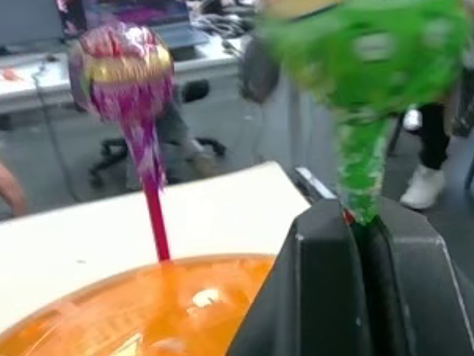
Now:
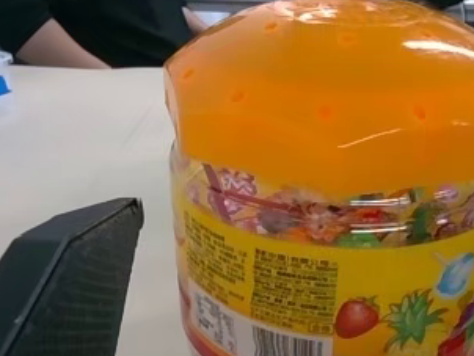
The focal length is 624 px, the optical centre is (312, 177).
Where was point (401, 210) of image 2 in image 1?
out of view
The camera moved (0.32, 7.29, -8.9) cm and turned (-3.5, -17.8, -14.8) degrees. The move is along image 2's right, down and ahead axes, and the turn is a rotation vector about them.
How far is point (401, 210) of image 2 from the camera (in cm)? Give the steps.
Match in image 1: out of view, so can't triangulate
Estimated depth: about 17.3 cm
